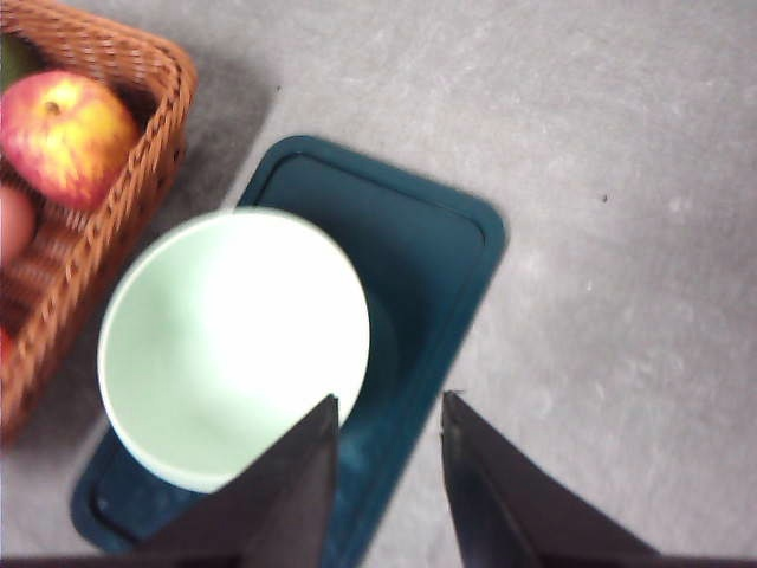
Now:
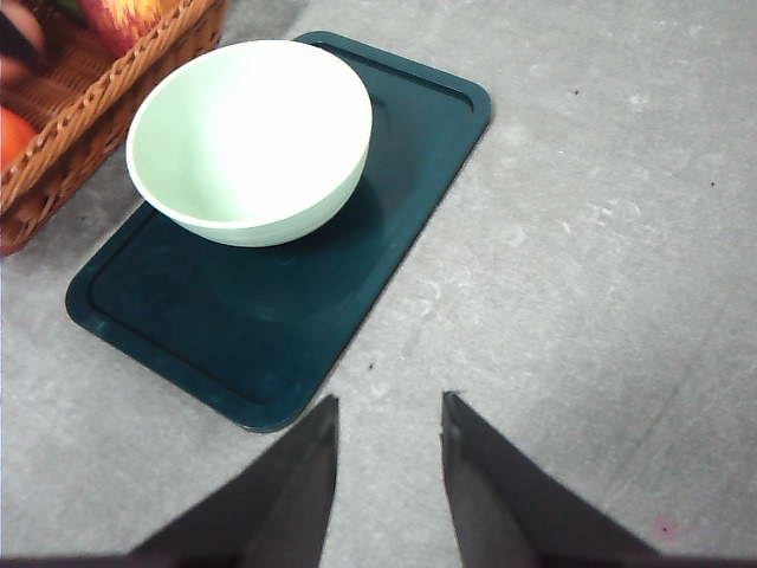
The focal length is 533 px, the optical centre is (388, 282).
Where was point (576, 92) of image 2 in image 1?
[605, 199]
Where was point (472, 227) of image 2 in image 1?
[493, 395]
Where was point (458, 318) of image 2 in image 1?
hidden
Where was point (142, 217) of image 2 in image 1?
hidden
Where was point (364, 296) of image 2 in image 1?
[381, 499]
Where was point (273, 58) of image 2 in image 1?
[249, 231]
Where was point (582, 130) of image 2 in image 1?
[613, 254]
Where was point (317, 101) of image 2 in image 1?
[305, 269]
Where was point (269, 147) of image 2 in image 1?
[258, 313]
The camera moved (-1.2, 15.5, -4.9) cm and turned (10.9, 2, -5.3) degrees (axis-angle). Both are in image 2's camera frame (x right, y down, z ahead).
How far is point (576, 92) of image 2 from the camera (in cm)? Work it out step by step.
In image 1: (605, 199)
Lens distortion: small
Without the rotation = (605, 199) rotated by (-10.9, -2, 5.3) degrees = (584, 320)
Shift in y = 320 - 92 = 228 px
Pixels from centre = 320 - 282 = 38 px
Depth = (focal length * move down - pixels from centre * move ahead) / shift = (533 * 15.5 - 38 * (-4.9)) / 228 = (8261.5 - (-186.2)) / 228 = 8447.7 / 228 = 37.1 cm
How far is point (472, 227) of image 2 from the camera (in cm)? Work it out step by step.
In image 1: (493, 395)
Lens distortion: small
Without the rotation = (493, 395) rotated by (-10.9, -2, 5.3) degrees = (463, 515)
Shift in y = 515 - 227 = 288 px
Pixels from centre = 515 - 282 = 233 px
Depth = (focal length * move down - pixels from centre * move ahead) / shift = (533 * 15.5 - 233 * (-4.9)) / 288 = (8261.5 - (-1141.7)) / 288 = 9403.2 / 288 = 32.7 cm
